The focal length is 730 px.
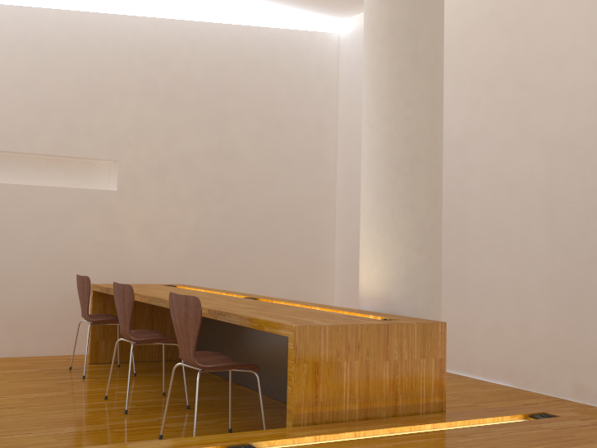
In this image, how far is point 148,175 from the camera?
632 cm

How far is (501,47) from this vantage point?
5.43 meters

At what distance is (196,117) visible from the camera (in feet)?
21.5

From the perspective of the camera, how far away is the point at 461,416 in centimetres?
311

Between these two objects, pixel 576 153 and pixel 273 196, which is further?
pixel 273 196

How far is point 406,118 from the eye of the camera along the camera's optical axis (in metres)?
3.71

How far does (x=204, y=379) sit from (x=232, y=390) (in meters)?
0.42

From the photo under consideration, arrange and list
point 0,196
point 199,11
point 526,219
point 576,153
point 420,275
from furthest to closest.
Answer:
1. point 199,11
2. point 0,196
3. point 526,219
4. point 576,153
5. point 420,275

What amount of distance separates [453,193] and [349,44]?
2.19 metres

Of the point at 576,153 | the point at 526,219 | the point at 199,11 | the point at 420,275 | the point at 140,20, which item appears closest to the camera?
the point at 420,275

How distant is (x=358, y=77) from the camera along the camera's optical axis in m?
7.04

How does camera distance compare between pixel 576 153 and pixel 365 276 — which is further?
pixel 576 153

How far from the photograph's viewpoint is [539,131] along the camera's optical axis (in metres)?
5.09

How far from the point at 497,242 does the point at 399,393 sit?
2599mm

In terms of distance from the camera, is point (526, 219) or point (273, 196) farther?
point (273, 196)

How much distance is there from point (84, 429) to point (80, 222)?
2779 millimetres

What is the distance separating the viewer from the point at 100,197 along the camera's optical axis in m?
6.11

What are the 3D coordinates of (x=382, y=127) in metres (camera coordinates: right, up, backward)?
(0.43, 0.50, -3.75)

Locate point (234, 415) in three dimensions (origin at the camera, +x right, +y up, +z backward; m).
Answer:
(-0.35, -1.04, -3.99)

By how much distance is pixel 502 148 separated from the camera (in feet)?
17.7

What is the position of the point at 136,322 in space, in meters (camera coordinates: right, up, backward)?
(-1.28, -0.78, -5.72)

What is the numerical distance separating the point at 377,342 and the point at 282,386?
4.95 ft

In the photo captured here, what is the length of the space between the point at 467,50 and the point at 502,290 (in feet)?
6.18
